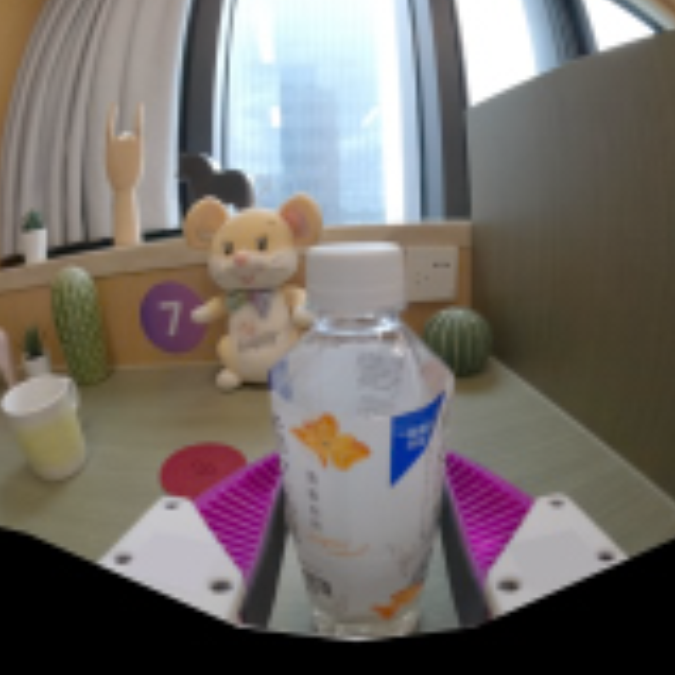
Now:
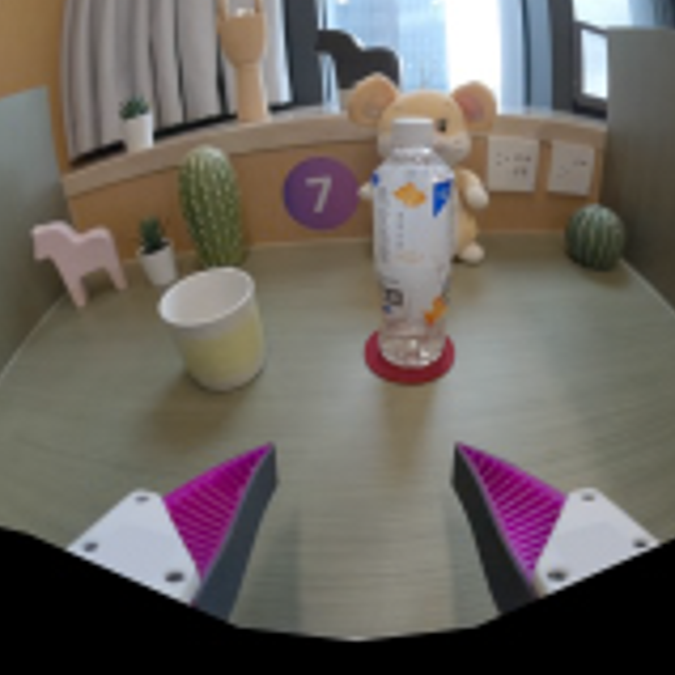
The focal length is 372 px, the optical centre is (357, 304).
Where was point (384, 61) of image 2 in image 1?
[234, 184]
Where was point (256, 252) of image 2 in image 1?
[120, 372]
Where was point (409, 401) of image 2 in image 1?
hidden
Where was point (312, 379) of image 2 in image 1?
[113, 485]
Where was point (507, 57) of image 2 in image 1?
[402, 172]
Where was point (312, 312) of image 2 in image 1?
[138, 427]
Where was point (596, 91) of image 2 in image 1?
hidden
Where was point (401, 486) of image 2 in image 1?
hidden
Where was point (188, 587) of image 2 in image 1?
on the gripper
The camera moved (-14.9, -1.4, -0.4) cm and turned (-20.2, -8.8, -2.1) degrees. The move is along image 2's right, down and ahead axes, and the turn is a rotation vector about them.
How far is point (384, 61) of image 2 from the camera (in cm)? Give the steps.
In image 1: (234, 184)
Lens distortion: too large to triangulate
Estimated depth: about 48.3 cm
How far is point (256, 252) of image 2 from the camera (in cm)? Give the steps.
In image 1: (120, 372)
Lens distortion: too large to triangulate
Estimated depth: about 58.4 cm
